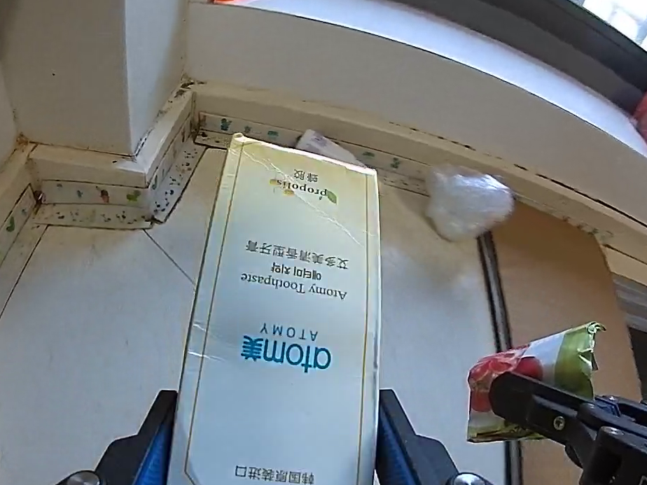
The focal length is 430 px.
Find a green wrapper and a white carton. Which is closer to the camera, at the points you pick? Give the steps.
Green wrapper: pixel (561, 360), depth ~ 13.7 cm
White carton: pixel (269, 480), depth ~ 9.4 cm
Comparison: 9.4 < 13.7
Closer: white carton
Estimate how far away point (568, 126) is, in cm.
28.6
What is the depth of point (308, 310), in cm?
11.2
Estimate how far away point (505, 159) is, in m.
0.331
